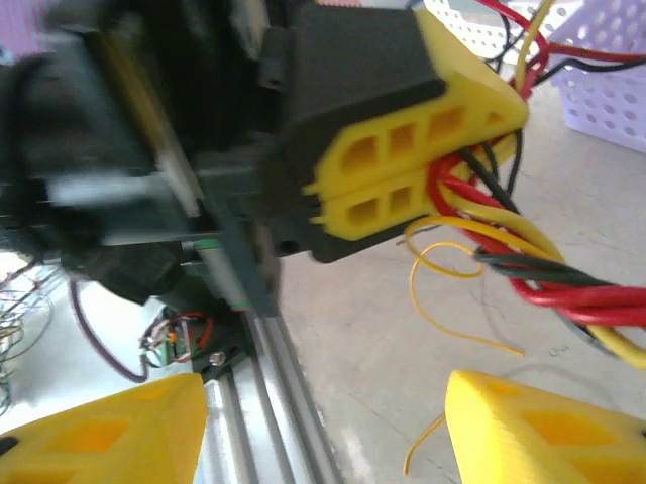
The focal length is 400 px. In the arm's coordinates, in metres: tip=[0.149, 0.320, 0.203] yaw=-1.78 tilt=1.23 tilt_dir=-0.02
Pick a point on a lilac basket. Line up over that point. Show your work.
Lilac basket: pixel (604, 105)
Where the gripper would land: below the picture
Error right in the picture ~ 0.150 m
Error up in the picture ~ 0.221 m
Picture right, in the arm's axes = (cos(yaw), sin(yaw)) = (cos(-1.78), sin(-1.78)) = (-0.208, -0.978)
Picture up, in the arm's axes = (-sin(yaw), cos(yaw)) = (0.978, -0.208)
Move = error right * picture right + error up * picture up = 0.150 * (-0.208, -0.978) + 0.221 * (0.978, -0.208) = (0.185, -0.193) m
Target = tip + move = (0.149, 0.320) + (0.185, -0.193) = (0.334, 0.127) m
Length of the move = sqrt(0.185**2 + (-0.193)**2) = 0.267 m
Lined up to begin with (within 0.02 m)? 0.267 >= 0.02, so no
